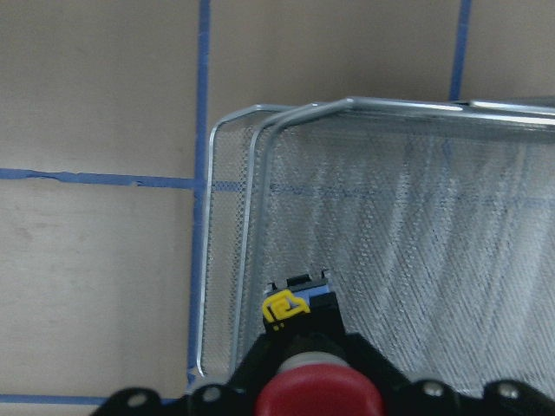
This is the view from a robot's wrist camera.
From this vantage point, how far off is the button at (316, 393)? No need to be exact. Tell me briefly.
12 cm or so.
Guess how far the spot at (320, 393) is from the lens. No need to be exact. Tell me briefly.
That's 12 cm.
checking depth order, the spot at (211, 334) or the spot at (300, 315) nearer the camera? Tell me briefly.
The spot at (300, 315) is closest.
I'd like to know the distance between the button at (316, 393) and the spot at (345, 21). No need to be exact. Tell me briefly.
Roughly 33 cm in a straight line.
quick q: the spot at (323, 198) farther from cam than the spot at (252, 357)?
Yes.
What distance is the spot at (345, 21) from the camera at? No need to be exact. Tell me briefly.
Approximately 36 cm.
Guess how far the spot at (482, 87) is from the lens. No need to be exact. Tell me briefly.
I'd say 38 cm.
